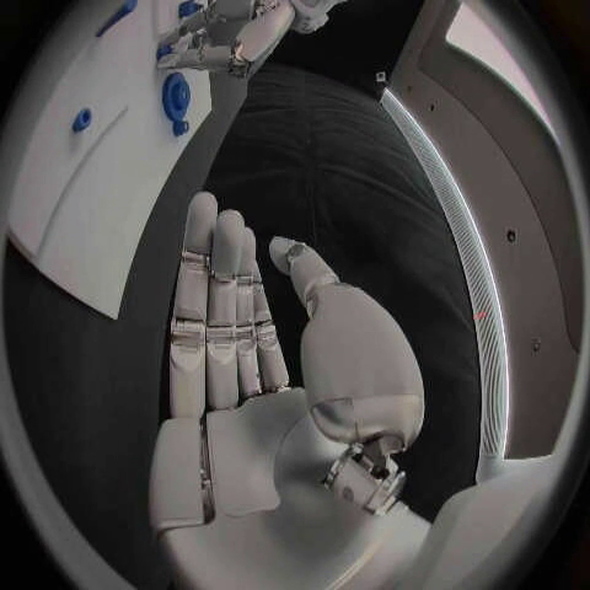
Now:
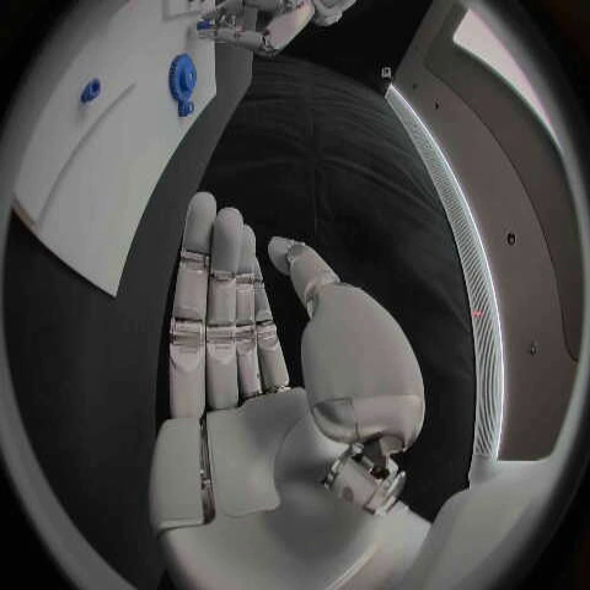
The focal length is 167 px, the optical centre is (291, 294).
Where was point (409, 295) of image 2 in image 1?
[410, 299]
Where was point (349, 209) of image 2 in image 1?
[348, 216]
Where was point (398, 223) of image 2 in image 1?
[397, 226]
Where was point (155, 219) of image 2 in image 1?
[155, 236]
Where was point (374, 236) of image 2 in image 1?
[373, 241]
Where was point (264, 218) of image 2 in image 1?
[264, 225]
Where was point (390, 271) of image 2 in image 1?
[390, 275]
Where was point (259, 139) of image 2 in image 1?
[257, 150]
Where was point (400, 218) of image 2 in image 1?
[398, 221]
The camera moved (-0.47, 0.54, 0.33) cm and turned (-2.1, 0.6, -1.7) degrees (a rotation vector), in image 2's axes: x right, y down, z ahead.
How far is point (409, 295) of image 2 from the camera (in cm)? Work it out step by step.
In image 1: (410, 299)
Lens distortion: too large to triangulate
Depth by eye ≈ 70.6 cm
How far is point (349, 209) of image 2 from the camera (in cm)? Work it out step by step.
In image 1: (348, 216)
Lens distortion: too large to triangulate
Depth by eye ≈ 76.9 cm
